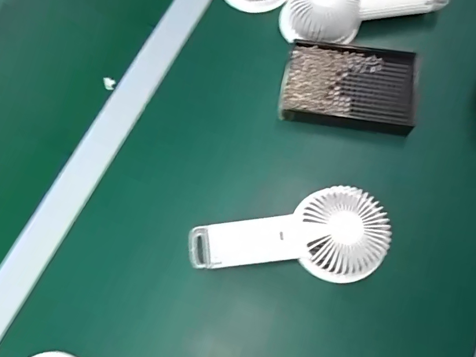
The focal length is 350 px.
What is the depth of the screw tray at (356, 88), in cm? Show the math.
Edges: (282, 79), (415, 95)
Physical size ~ 14.8 cm
Size in pixels = sqrt((415 - 282)**2 + (95 - 79)**2) = 134 px
Depth = focal length * physical size / size in pixels = 350 * 14.8 / 134 = 38.7 cm
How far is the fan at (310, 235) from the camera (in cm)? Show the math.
Edges: (188, 235), (391, 235)
Physical size ~ 18.6 cm
Size in pixels = 391 - 188 = 203 px
Depth = focal length * physical size / size in pixels = 350 * 18.6 / 203 = 32.1 cm
